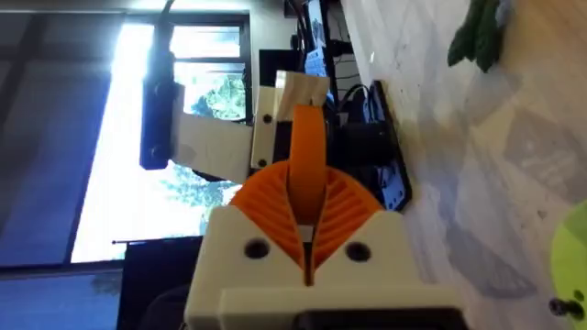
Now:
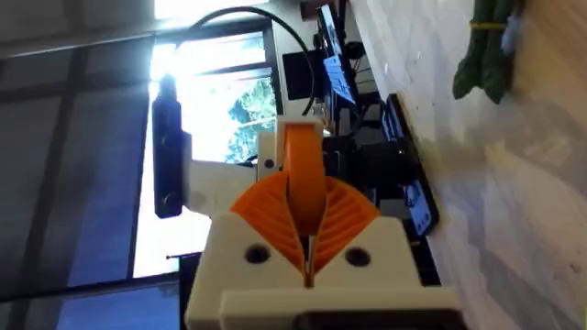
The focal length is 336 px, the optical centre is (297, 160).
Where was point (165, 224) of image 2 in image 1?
[114, 209]
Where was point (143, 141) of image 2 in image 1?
[100, 119]
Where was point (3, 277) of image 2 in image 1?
out of view
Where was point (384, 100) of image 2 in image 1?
[367, 86]
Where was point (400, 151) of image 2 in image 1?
[380, 133]
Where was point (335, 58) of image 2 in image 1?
[317, 51]
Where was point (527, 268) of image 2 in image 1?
[497, 226]
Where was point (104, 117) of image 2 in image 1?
[58, 90]
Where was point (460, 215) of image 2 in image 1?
[434, 189]
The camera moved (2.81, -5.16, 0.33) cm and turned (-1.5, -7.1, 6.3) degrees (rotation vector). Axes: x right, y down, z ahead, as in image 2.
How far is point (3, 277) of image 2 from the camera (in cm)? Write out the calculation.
In image 1: out of view, so can't triangulate
Estimated depth ≈ 178.8 cm
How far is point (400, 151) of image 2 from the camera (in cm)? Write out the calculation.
In image 1: (380, 133)
Lens distortion: small
With the camera's turn undone = (380, 133) rotated by (1.5, 7.1, -6.3) degrees = (422, 111)
Disparity in y = 111 − 151 = -40 px
Pixels from centre = 111 − 160 = -49 px
Depth = (focal length × move down − pixels from centre × move ahead) / disparity = (336 × (-5.16) − (-49) × 0.33) / (-40) = (-1733.76 − (-16.17)) / (-40) = -1717.59 / (-40) = 42.9 cm
